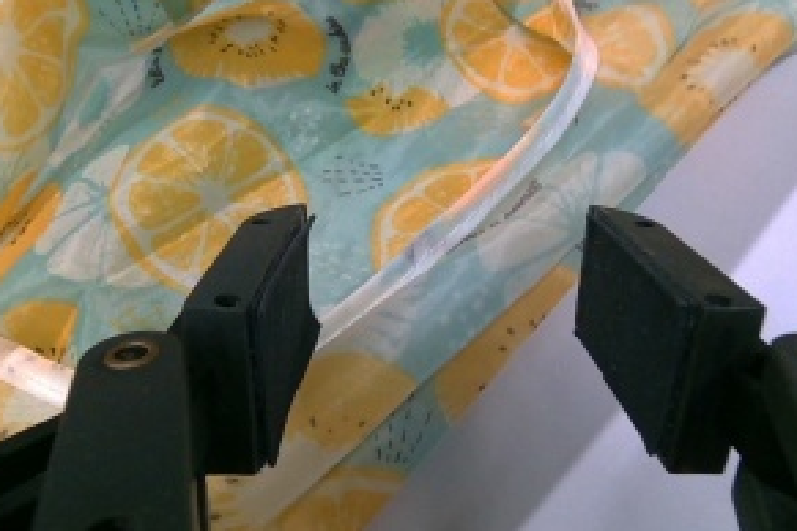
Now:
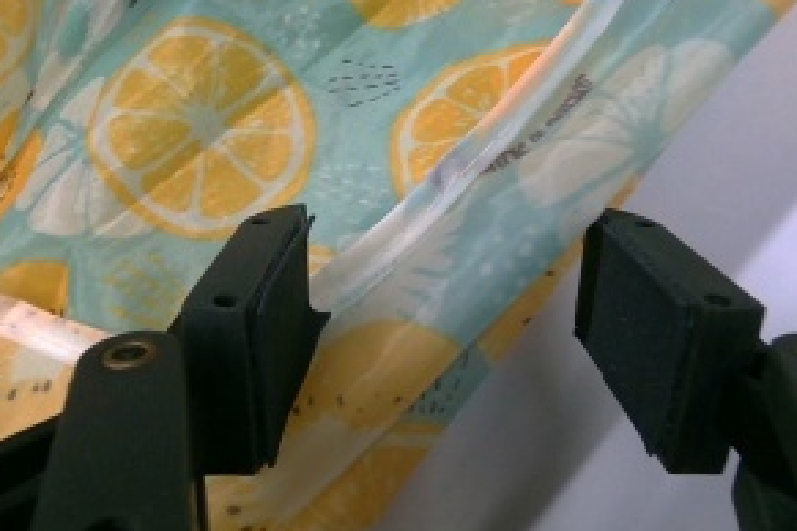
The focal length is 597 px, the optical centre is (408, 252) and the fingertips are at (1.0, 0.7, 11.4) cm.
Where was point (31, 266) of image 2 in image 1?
[43, 305]
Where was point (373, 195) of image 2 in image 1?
[354, 272]
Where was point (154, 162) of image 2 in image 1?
[165, 225]
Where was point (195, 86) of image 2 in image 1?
[209, 163]
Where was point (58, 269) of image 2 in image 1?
[68, 310]
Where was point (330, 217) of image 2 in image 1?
[316, 288]
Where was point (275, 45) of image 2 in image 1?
[280, 137]
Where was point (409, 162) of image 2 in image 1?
[388, 247]
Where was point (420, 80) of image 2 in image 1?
[401, 179]
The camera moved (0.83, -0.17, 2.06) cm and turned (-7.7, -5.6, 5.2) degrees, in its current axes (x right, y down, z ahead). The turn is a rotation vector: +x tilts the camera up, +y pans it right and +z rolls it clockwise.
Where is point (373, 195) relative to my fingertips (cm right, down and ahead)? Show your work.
Match in image 1: (354, 272)
Lens distortion: small
Corrected for the turn = (354, 272) rotated by (7.7, 5.6, -5.2) degrees = (411, 194)
Shift in x = 411 - 373 = 38 px
Pixels from centre = 411 - 408 = 3 px
Depth = (focal length × move right - pixels from centre × move ahead) / shift = (597 × 0.83 - 3 × 2.06) / 38 = (495.51 - 6.18) / 38 = 489.33 / 38 = 12.9 cm
Right of the camera = (x - centre x) × depth / focal length = (373 - 408) × 12.9 / 597 = -0.8 cm
Down from the camera = (y - centre y) × depth / focal length = (195 - 252) × 12.9 / 597 = -1.2 cm
Offset = (right, down, depth) - fingertips = (-0.8, -1.2, 12.9) - (1.0, 0.7, 11.4) = (-1.8, -1.9, 1.5) cm
Between the fingers? no
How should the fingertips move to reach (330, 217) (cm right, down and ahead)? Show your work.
Match in image 1: (316, 288)
Lens distortion: small
Corrected for the turn = (316, 288) rotated by (7.7, 5.6, -5.2) degrees = (375, 213)
Shift in x = 375 - 330 = 45 px
Pixels from centre = 375 - 408 = -33 px
Depth = (focal length × move right - pixels from centre × move ahead) / shift = (597 × 0.83 - (-33) × 2.06) / 45 = (495.51 - (-67.98)) / 45 = 563.49 / 45 = 12.5 cm
Right of the camera = (x - centre x) × depth / focal length = (330 - 408) × 12.5 / 597 = -1.6 cm
Down from the camera = (y - centre y) × depth / focal length = (217 - 252) × 12.5 / 597 = -0.7 cm
Offset = (right, down, depth) - fingertips = (-1.6, -0.7, 12.5) - (1.0, 0.7, 11.4) = (-2.6, -1.4, 1.1) cm
Between the fingers? no
